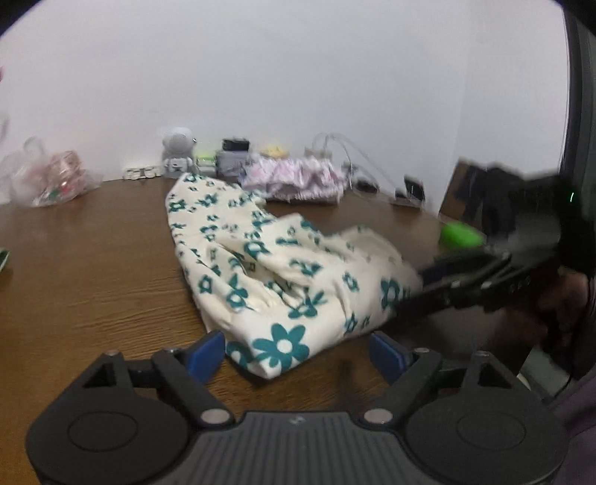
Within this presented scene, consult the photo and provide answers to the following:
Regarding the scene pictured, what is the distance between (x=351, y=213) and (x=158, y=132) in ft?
1.795

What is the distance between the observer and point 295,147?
82.1 centimetres

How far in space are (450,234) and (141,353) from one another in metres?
0.498

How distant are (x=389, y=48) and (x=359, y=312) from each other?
3.511 feet

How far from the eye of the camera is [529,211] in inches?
7.29

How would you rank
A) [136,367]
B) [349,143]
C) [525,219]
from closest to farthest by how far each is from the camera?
1. [136,367]
2. [525,219]
3. [349,143]

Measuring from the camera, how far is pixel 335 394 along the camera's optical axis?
0.167 meters

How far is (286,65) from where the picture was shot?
0.664 metres

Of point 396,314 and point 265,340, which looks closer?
point 265,340

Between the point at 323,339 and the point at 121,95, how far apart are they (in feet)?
2.479

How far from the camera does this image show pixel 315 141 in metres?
0.840

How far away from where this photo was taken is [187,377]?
0.079m

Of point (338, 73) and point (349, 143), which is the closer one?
point (338, 73)

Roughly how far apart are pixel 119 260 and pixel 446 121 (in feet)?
4.587

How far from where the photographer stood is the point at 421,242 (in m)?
0.450

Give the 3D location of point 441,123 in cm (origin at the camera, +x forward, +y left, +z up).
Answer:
(104.8, -67.4, 68.1)

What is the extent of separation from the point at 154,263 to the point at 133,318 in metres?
0.092

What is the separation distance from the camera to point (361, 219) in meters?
0.498

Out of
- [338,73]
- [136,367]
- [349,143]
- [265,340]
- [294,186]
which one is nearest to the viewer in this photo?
[136,367]

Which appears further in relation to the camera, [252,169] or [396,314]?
[252,169]

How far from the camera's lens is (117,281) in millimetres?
234

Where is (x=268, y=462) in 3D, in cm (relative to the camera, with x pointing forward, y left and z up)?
(4.2, 0.6, -3.7)

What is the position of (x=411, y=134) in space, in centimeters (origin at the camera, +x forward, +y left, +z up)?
(100.4, -48.0, 56.4)
